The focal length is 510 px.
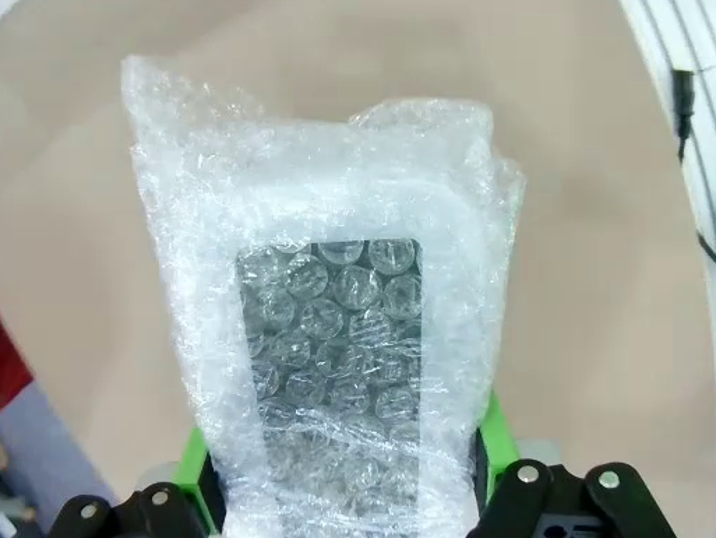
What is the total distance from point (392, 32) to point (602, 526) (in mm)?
286

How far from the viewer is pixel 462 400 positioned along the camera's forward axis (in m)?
0.113

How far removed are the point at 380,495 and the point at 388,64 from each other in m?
0.256

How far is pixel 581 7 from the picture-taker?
266mm

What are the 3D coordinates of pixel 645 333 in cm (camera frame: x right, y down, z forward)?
(21.2, 4.7, 33.0)

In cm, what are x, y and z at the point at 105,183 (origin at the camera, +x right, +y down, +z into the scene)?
(-19.4, -6.6, 35.4)

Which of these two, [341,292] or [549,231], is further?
[549,231]

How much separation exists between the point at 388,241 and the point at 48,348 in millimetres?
451

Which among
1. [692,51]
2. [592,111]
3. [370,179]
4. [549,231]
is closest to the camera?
[370,179]

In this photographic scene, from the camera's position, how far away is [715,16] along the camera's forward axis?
35.0 centimetres

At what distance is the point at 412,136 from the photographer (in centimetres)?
10.6

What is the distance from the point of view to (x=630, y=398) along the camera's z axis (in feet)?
1.148

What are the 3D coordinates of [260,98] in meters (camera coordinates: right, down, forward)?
(-0.064, -0.112, 0.316)

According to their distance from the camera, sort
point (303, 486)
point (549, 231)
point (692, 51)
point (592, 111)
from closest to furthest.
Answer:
point (303, 486) → point (592, 111) → point (549, 231) → point (692, 51)

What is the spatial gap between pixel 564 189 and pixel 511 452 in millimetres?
241

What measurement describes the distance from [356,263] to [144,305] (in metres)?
0.333

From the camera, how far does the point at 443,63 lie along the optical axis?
0.293m

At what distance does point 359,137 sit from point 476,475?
0.085 metres

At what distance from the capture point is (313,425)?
0.372 ft

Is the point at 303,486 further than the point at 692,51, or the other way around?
the point at 692,51

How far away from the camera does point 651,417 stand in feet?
1.155

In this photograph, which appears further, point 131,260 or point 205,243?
point 131,260

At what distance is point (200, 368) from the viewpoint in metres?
0.109
